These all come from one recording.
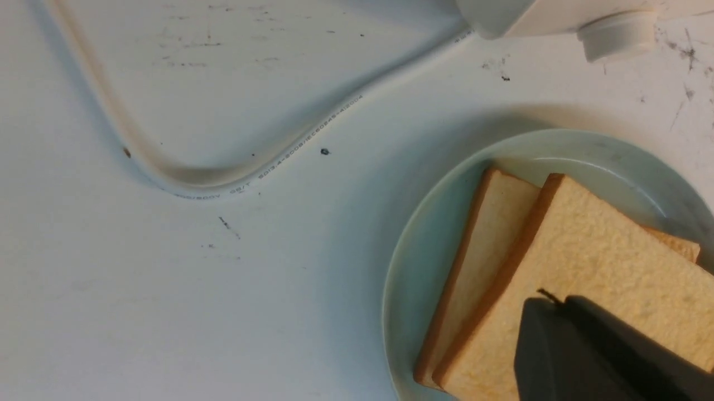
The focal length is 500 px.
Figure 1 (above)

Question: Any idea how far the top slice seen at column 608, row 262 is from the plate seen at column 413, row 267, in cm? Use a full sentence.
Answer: The distance of the top slice seen at column 608, row 262 from the plate seen at column 413, row 267 is about 9.2cm.

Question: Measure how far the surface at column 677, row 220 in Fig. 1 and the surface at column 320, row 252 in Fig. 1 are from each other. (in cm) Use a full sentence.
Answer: distance from the surface at column 677, row 220 in Fig. 1 to the surface at column 320, row 252 in Fig. 1 is roughly 19.1cm

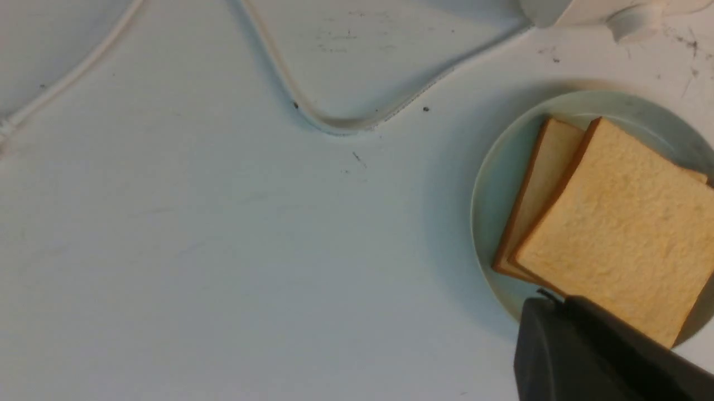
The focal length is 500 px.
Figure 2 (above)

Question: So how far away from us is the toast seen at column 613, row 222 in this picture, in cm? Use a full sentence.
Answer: The distance from the camera to the toast seen at column 613, row 222 is 32.5cm.

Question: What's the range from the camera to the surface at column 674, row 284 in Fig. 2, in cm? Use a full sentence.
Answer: The camera sees the surface at column 674, row 284 in Fig. 2 at a depth of 32.5cm.

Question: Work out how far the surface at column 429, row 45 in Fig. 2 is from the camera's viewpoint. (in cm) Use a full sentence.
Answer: As far as I can tell, the surface at column 429, row 45 in Fig. 2 is 37.1cm from the camera.

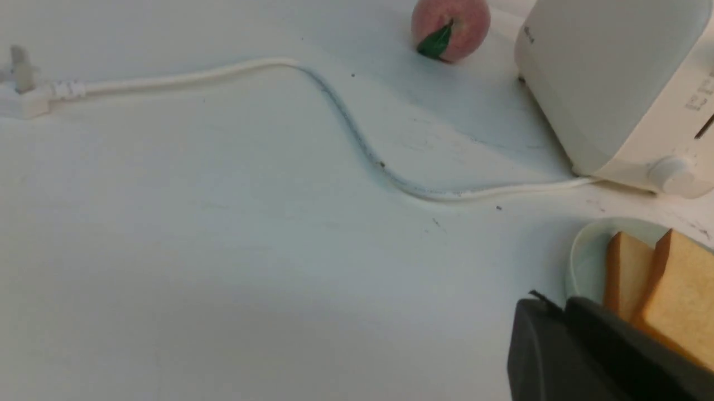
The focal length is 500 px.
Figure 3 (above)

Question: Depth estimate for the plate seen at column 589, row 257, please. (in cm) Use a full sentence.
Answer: The camera sees the plate seen at column 589, row 257 at a depth of 34.8cm.

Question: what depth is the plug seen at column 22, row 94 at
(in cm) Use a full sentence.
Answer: The distance from the camera to the plug seen at column 22, row 94 is 27.7cm.

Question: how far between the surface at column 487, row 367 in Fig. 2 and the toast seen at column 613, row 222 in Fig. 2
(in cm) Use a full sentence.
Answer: Measured point to point, the surface at column 487, row 367 in Fig. 2 and the toast seen at column 613, row 222 in Fig. 2 are 12.8cm apart.

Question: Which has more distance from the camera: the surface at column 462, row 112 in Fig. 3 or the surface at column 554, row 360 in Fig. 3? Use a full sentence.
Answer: From the camera's viewpoint, the farther of the surface at column 554, row 360 in Fig. 3 and the surface at column 462, row 112 in Fig. 3 is the surface at column 462, row 112 in Fig. 3.

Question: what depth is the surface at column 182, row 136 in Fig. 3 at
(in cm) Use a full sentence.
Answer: The surface at column 182, row 136 in Fig. 3 has a depth from the camera of 31.0cm.

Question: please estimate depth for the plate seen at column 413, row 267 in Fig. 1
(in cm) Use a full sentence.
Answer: Seen from the camera, the plate seen at column 413, row 267 in Fig. 1 lies at a depth of 26.1cm.

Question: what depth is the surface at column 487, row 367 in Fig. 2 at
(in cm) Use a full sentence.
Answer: The surface at column 487, row 367 in Fig. 2 lies at roughly 34.7cm from the camera.

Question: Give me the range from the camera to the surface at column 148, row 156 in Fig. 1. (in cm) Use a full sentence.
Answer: From where the picture was taken, the surface at column 148, row 156 in Fig. 1 is about 24.8cm away.

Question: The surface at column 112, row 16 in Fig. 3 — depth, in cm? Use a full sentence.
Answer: The picture puts the surface at column 112, row 16 in Fig. 3 at a depth of 38.5cm.

